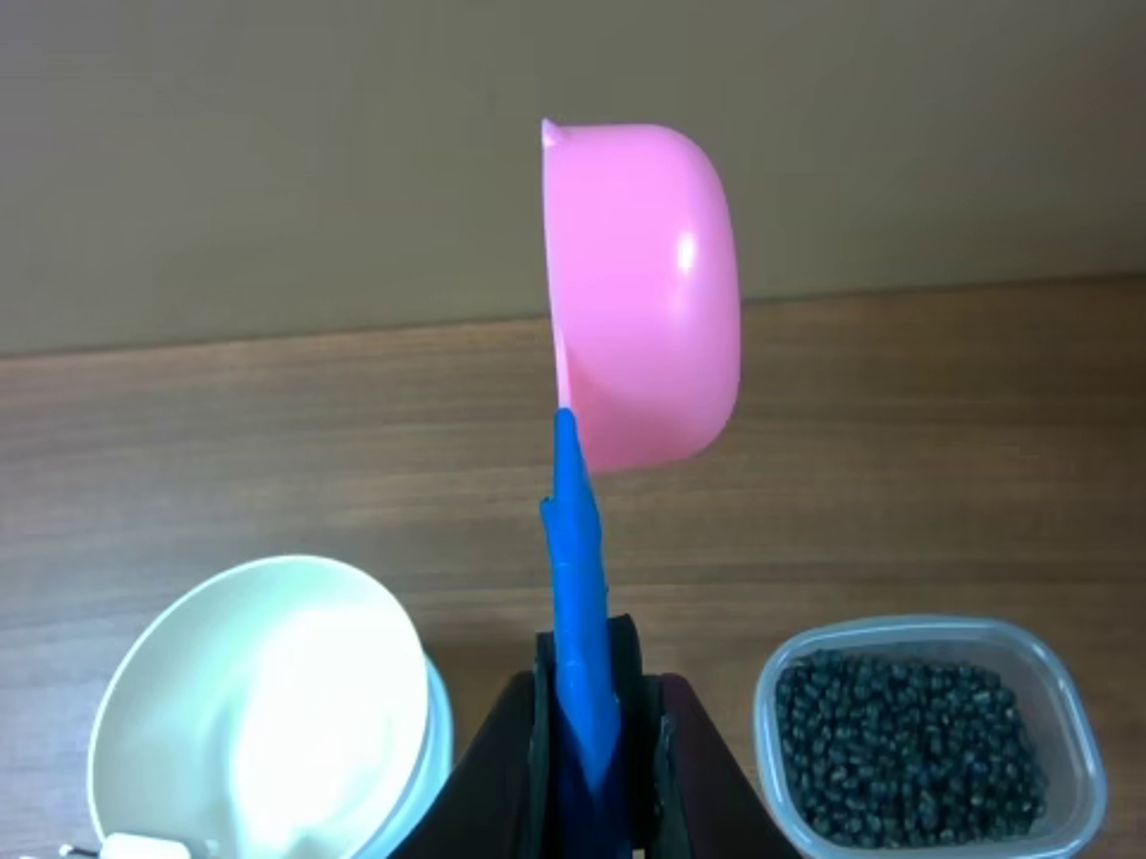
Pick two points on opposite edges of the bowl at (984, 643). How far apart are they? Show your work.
Physical size ≈ 16.3 cm
Edge pixels: (755, 737), (1092, 737)
Size in the image = 1092 - 755 = 337 px
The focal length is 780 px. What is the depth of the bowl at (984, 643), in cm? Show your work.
Distance from the camera = focal length · physical size / size in the image = 780 · 16.3 / 337 = 37.7 cm
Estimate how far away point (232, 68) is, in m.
0.443
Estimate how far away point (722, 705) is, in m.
0.466
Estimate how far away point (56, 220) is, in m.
0.534
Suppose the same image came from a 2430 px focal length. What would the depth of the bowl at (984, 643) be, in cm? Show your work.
Distance from the camera = focal length · physical size / size in the image = 2430 · 16.3 / 337 = 117.5 cm
